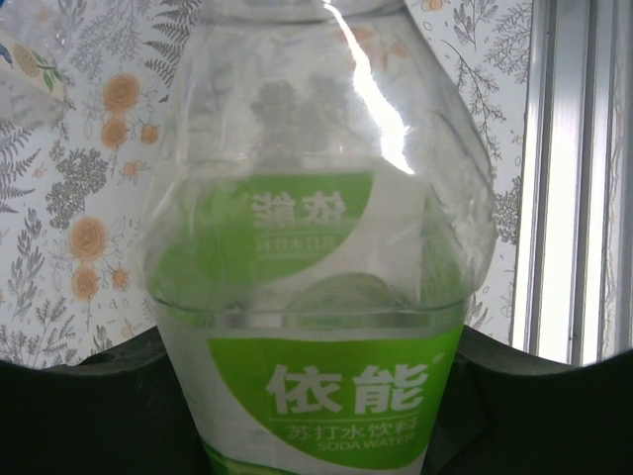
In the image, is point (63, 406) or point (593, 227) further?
point (593, 227)

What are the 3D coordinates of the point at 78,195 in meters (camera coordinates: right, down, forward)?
(-0.229, -0.042, 0.376)

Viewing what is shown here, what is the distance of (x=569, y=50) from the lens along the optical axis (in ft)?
1.01

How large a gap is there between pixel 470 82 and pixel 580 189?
0.12 metres

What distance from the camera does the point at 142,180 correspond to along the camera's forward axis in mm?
365

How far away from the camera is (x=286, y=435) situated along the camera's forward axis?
0.238ft

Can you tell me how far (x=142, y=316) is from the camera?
0.35m

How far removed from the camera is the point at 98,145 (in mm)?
379

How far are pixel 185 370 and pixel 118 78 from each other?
39.9cm

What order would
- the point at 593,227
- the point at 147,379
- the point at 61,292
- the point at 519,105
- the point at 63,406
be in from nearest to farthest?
the point at 63,406 → the point at 147,379 → the point at 593,227 → the point at 519,105 → the point at 61,292

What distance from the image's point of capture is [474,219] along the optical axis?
0.31 metres

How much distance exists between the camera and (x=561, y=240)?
29.3 cm

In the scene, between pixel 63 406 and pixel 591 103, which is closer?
pixel 63 406

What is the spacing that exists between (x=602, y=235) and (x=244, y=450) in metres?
0.32

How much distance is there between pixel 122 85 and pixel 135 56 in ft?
0.10

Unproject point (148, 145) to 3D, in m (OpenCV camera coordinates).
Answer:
(-0.156, -0.088, 0.368)

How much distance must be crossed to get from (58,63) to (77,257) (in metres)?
0.21

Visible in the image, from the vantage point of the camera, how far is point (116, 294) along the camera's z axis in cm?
35.5

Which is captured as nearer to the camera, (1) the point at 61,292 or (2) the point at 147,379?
(2) the point at 147,379

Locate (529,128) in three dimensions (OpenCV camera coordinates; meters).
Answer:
(0.173, -0.088, 0.307)

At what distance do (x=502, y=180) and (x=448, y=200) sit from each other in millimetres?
44

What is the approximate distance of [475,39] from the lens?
323 millimetres

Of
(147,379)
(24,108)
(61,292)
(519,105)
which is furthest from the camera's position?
(24,108)
